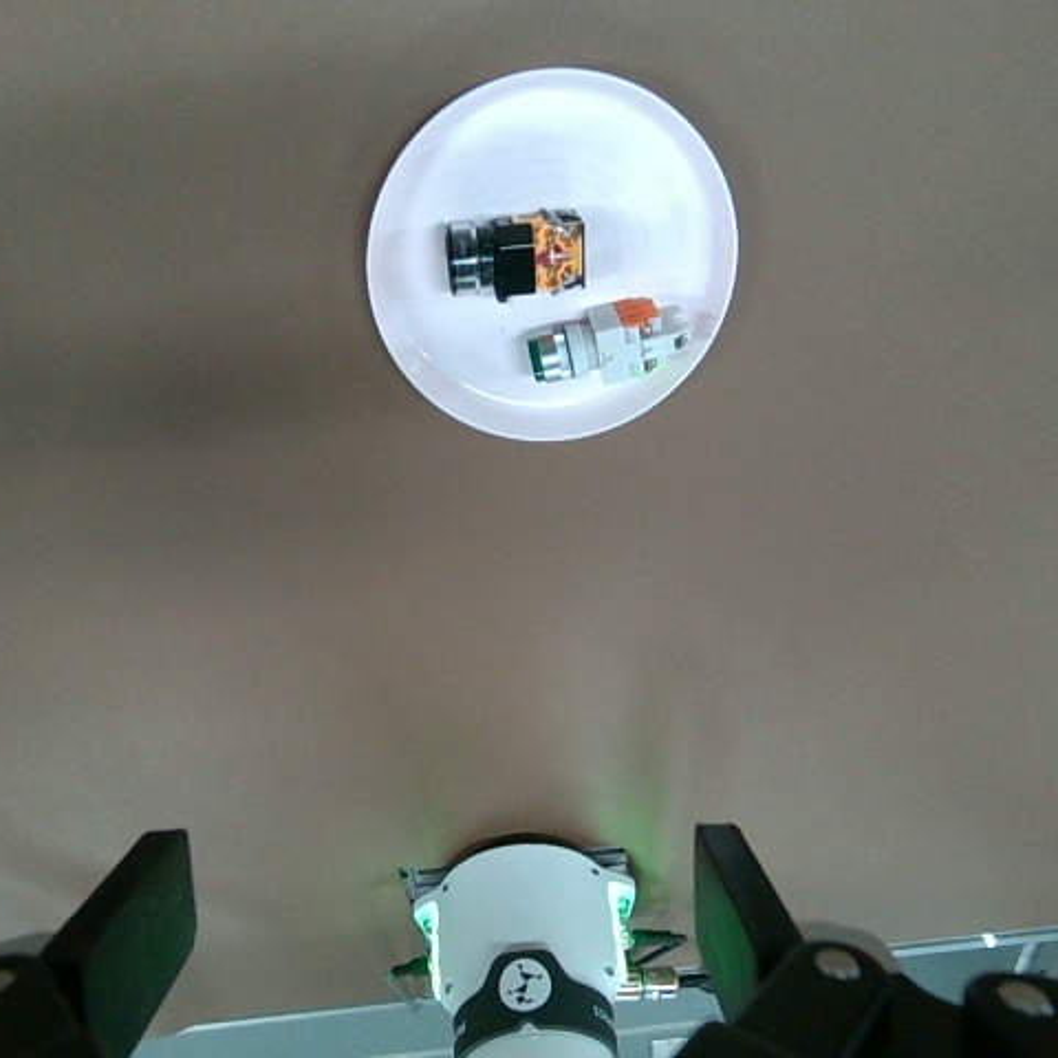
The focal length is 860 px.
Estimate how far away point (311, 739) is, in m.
0.617
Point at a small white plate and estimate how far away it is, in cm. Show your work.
Position in the image: (585, 142)
Endpoints: (417, 389), (684, 122)
Size in pixels = √((684 - 417)² + (389 - 122)²) = 378 px
True size ≈ 18.4 cm
Distance from the camera = focal length × true size / size in pixels = 860 × 18.4 / 378 = 41.9 cm
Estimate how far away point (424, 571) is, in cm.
54.1
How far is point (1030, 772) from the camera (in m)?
0.675
